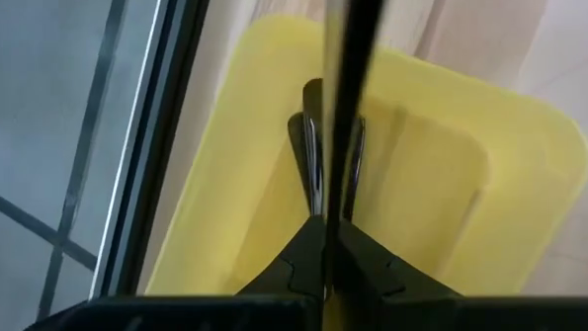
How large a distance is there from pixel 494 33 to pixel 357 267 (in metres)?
0.149

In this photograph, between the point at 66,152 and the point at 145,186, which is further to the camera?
the point at 66,152

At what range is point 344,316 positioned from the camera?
0.083m

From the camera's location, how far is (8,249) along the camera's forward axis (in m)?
1.563

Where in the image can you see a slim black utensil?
(343, 101)

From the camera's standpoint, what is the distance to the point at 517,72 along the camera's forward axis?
0.153 metres

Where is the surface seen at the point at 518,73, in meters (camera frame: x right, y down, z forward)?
(0.109, -0.045, 0.153)

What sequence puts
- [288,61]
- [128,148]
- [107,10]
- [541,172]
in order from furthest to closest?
1. [107,10]
2. [128,148]
3. [288,61]
4. [541,172]

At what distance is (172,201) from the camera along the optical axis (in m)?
0.221

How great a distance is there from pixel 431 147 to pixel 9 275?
2102 mm

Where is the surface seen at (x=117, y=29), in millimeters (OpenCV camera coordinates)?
(-722, -556, 1317)

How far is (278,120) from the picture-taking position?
0.194 m

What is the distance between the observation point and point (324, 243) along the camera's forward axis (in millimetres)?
83

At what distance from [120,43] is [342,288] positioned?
59.73 inches

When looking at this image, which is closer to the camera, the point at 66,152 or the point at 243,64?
the point at 243,64

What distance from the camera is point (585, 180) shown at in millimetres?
145

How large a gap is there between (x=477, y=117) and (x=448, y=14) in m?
0.055

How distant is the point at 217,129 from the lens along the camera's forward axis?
0.208 m
